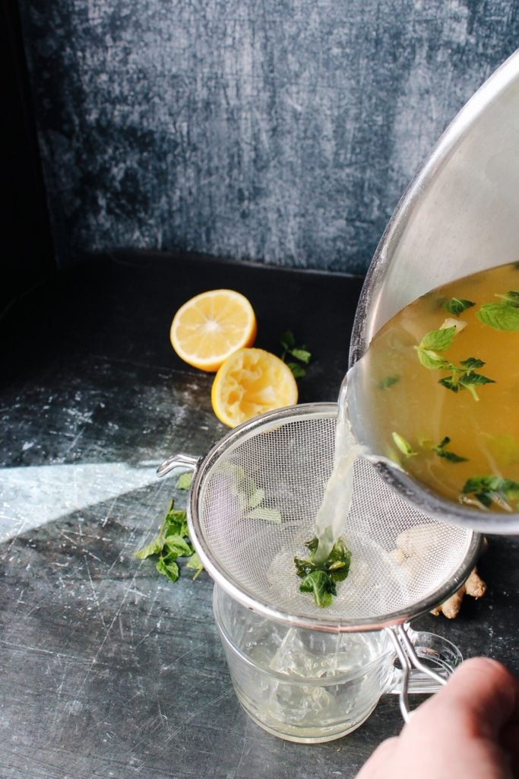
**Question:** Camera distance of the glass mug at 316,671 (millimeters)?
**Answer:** Estimated at 592 mm.

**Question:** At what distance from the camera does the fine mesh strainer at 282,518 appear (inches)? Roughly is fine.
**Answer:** Close to 25 in.

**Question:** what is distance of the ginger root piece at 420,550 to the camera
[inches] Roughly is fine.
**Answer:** About 24 in from the camera.

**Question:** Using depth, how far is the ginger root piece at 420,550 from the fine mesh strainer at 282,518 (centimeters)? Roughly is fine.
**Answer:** Somewhere around 8 cm.

